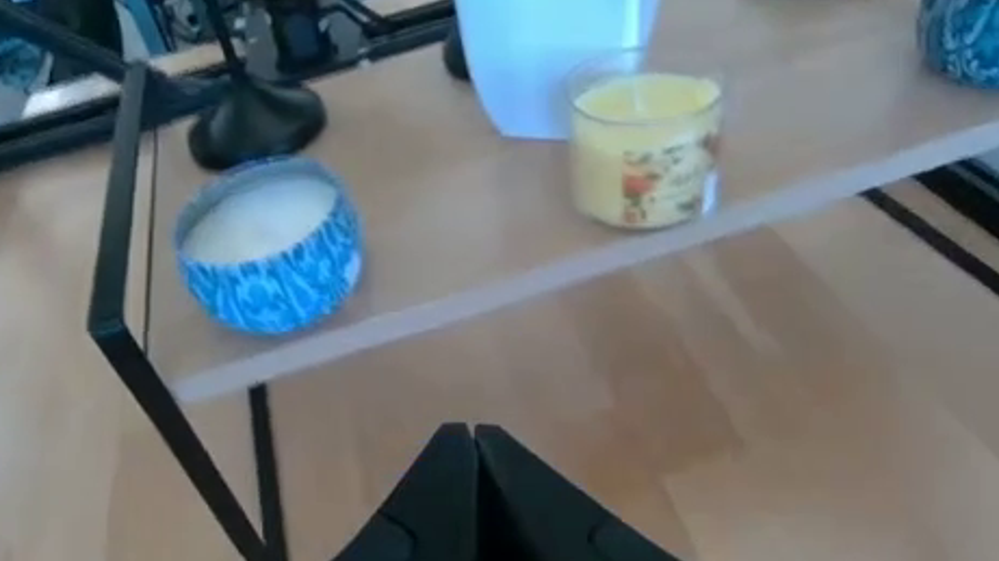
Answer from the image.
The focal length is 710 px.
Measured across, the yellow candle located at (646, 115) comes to 45 millimeters.
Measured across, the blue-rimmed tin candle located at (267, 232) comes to 58 millimeters.
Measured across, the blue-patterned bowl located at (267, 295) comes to 58 millimeters.
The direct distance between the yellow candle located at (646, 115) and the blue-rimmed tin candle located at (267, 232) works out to 127 millimeters.
